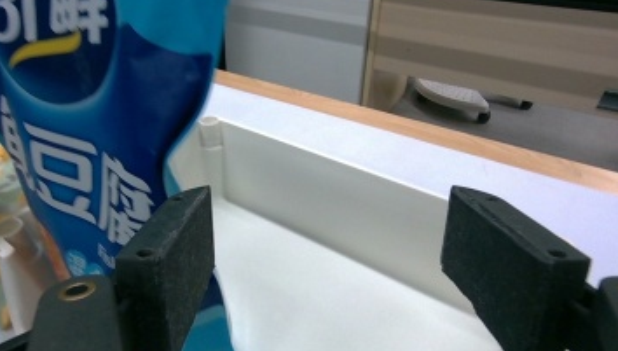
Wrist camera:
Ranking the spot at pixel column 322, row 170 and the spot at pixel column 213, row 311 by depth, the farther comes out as the spot at pixel column 322, row 170.
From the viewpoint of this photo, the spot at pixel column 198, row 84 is 11.3 cm away.
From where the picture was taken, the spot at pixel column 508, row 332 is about 7.7 cm away.
